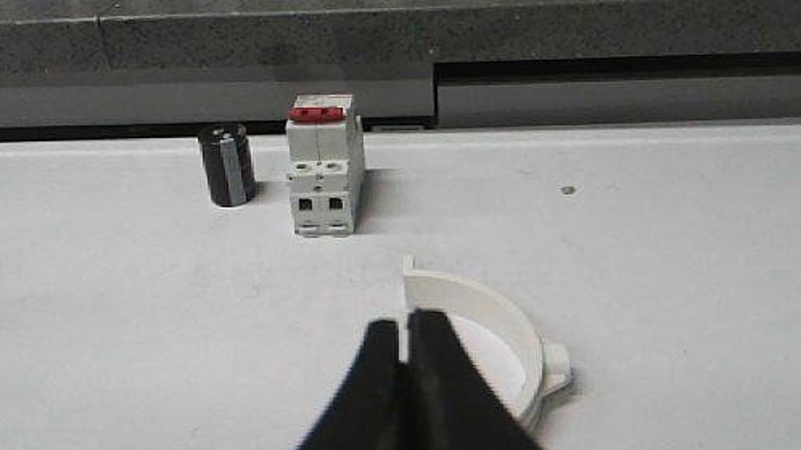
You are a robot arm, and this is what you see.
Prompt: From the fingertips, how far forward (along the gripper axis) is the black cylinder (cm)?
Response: Close to 36.2 cm.

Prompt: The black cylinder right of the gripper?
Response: no

